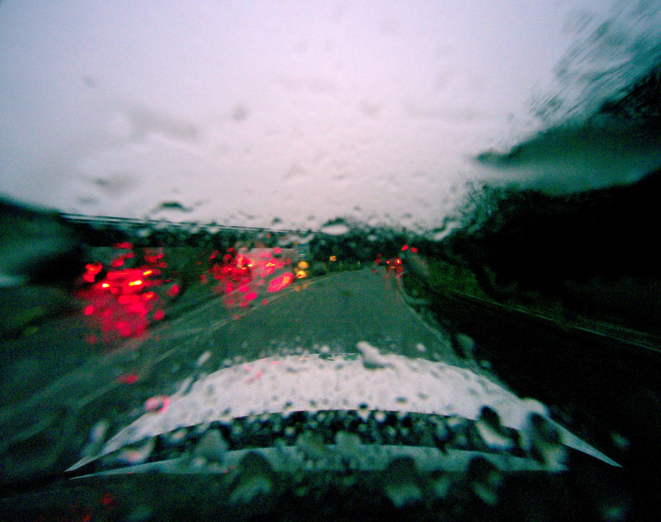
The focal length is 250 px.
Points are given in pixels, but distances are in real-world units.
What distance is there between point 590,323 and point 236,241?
42.9 meters

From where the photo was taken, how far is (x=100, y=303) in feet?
36.9

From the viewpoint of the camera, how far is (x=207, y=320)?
20.9 ft

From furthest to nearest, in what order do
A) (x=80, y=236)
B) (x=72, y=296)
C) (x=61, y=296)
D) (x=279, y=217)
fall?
(x=279, y=217) → (x=80, y=236) → (x=61, y=296) → (x=72, y=296)

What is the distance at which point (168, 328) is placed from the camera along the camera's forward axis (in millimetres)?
5943

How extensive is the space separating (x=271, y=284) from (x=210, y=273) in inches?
241

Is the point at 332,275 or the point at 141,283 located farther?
the point at 332,275

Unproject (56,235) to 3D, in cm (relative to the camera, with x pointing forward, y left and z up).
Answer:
(2650, 2980, 251)

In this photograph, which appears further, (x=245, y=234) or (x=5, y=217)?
(x=245, y=234)

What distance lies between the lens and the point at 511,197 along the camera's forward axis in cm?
1772

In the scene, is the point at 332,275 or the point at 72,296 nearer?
the point at 72,296

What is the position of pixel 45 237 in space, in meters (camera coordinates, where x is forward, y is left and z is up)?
(25.89, 30.31, 2.26)

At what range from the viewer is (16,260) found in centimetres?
3198

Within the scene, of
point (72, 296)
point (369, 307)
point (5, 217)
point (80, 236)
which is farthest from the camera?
point (80, 236)

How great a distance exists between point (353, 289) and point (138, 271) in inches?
720

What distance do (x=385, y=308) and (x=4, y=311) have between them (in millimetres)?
14553

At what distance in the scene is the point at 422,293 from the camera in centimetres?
1008

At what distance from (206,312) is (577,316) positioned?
9000 mm

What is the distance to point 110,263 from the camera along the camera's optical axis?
11.5 meters

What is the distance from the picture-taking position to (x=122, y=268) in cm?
1177

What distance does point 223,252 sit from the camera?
45374mm

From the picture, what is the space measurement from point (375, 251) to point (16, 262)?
54.1m

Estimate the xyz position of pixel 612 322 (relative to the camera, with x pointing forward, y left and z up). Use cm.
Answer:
(407, -456, -102)
